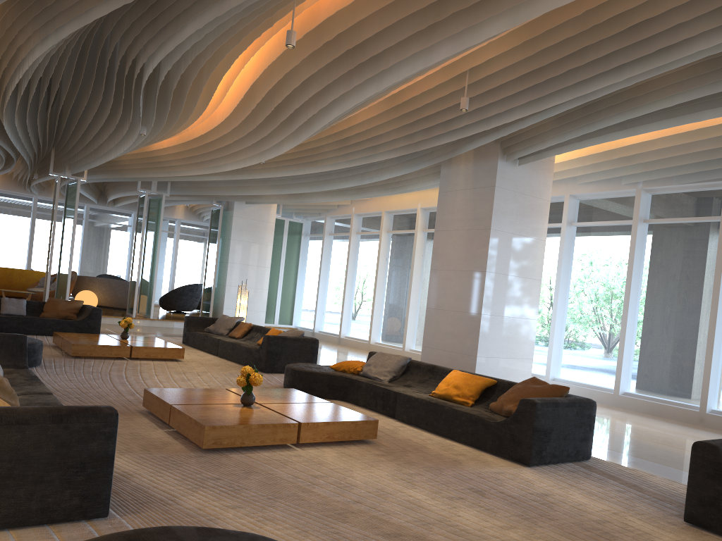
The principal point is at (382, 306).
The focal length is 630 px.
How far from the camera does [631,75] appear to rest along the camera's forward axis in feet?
18.1

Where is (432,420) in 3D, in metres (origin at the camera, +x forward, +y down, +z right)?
(6.28, 1.15, 0.50)

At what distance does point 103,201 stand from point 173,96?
1272 centimetres

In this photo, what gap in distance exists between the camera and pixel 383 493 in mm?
4169

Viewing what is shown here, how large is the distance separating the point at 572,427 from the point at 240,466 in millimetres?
2937

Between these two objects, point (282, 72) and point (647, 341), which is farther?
point (647, 341)

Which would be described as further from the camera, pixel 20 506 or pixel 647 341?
pixel 647 341

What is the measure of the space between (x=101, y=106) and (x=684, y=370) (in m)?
10.5

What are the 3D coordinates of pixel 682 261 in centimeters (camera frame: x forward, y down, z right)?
(951, -68, 455)

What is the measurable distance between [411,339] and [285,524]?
11.1m

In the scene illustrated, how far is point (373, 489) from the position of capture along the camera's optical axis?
13.9 ft

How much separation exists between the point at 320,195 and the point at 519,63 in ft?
28.7

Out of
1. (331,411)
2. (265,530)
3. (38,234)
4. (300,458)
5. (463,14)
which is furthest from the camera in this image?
(38,234)

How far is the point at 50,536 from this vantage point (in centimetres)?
297

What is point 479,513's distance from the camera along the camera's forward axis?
3965 mm

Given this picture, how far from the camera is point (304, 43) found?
6.83 metres

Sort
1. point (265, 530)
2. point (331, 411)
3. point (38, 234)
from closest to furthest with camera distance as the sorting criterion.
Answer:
point (265, 530) → point (331, 411) → point (38, 234)

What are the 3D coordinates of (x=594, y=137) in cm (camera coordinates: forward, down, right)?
(776, -210, 263)

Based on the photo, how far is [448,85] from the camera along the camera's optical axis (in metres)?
7.48

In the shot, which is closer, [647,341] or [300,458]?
[300,458]

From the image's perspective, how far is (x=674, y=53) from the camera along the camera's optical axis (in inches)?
201

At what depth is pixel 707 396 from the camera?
8823mm

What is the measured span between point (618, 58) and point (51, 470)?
537 centimetres
